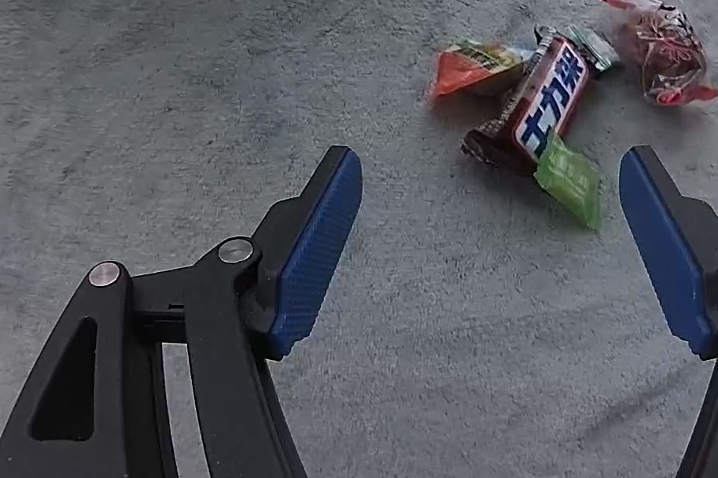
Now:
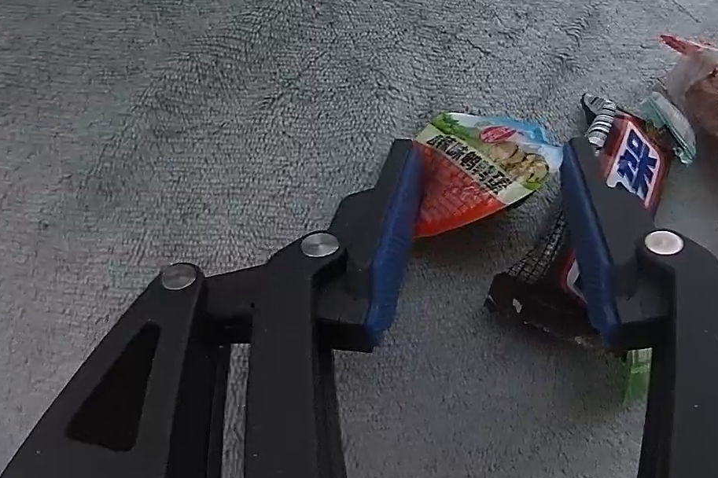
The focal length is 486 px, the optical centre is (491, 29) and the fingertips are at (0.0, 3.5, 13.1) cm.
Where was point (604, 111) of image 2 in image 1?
[547, 34]
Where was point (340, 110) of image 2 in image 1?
[369, 39]
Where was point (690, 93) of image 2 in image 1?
[620, 33]
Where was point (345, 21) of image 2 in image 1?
out of view
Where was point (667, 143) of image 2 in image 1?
[587, 56]
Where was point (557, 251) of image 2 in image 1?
[509, 114]
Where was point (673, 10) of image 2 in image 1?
out of view
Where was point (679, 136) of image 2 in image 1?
[595, 51]
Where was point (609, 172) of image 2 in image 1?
[548, 71]
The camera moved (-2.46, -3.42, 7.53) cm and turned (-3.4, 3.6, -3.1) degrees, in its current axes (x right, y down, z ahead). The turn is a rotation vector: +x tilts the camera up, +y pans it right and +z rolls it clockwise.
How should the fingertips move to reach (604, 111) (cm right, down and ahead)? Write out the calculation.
Match in image 1: (547, 34)
Lens distortion: small
With the camera's turn undone = (547, 34) rotated by (3.4, -3.6, 3.1) degrees = (517, 7)
Shift in y = 7 - 111 = -104 px
Pixels from centre = 7 - 29 = -22 px
Depth = (focal length * move down - pixels from centre * move ahead) / shift = (486 * (-3.42) - (-22) * 7.53) / (-104) = (-1662.12 - (-165.66)) / (-104) = -1496.46 / (-104) = 14.4 cm
Right of the camera = (x - centre x) * depth / focal length = (604 - 491) * 14.4 / 486 = 3.3 cm
Down from the camera = (y - centre y) * depth / focal length = (111 - 29) * 14.4 / 486 = 2.4 cm
Offset = (right, down, depth) - fingertips = (3.3, 2.4, 14.4) - (0.0, 3.5, 13.1) = (3.3, -1.1, 1.3) cm
If I closed now, would that point be between the fingertips? maybe
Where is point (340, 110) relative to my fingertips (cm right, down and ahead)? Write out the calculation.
Match in image 1: (369, 39)
Lens distortion: small
With the camera's turn undone = (369, 39) rotated by (3.4, -3.6, 3.1) degrees = (336, 2)
Shift in y = 2 - 110 = -108 px
Pixels from centre = 2 - 29 = -27 px
Depth = (focal length * move down - pixels from centre * move ahead) / shift = (486 * (-3.42) - (-27) * 7.53) / (-108) = (-1662.12 - (-203.31)) / (-108) = -1458.81 / (-108) = 13.5 cm
Right of the camera ≈ -4.4 cm
Down from the camera ≈ 2.4 cm
Offset = (right, down, depth) - fingertips = (-4.4, 2.4, 13.5) - (0.0, 3.5, 13.1) = (-4.4, -1.1, 0.4) cm
If I closed now, would that point be between the fingertips? maybe
